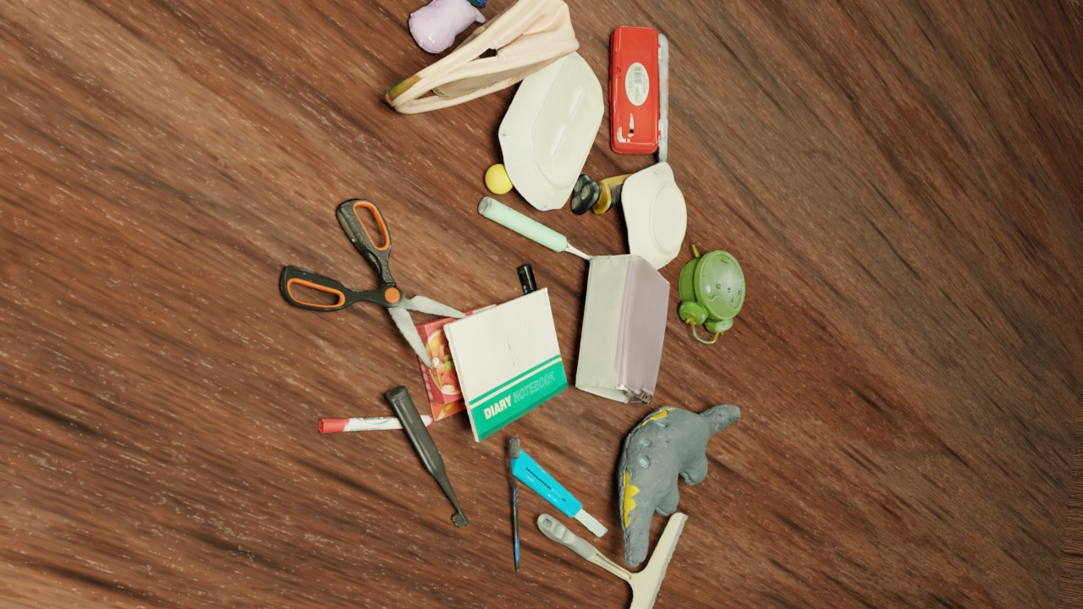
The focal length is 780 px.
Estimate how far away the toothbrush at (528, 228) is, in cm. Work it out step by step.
Opposite edges: (479, 202), (591, 258)
True span across the view ≈ 18.0 cm
Span in the image = √((591 − 479)² + (258 − 202)²) = 125 px
Depth = focal length × true span / span in the image = 780 × 18.0 / 125 = 112.3 cm
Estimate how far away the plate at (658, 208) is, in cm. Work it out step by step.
Opposite edges: (646, 168), (662, 267)
True span across the view ≈ 15.9 cm
Span in the image = √((662 − 646)² + (267 − 168)²) = 100 px
Depth = focal length × true span / span in the image = 780 × 15.9 / 100 = 124.0 cm
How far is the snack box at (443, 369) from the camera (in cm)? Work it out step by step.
Opposite edges: (434, 320), (446, 417)
True span across the view ≈ 12.6 cm
Span in the image = √((446 − 434)² + (417 − 320)²) = 98 px
Depth = focal length × true span / span in the image = 780 × 12.6 / 98 = 100.3 cm
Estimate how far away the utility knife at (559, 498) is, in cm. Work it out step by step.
Opposite edges: (513, 458), (599, 537)
True span across the view ≈ 16.5 cm
Span in the image = √((599 − 513)² + (537 − 458)²) = 117 px
Depth = focal length × true span / span in the image = 780 × 16.5 / 117 = 110.0 cm
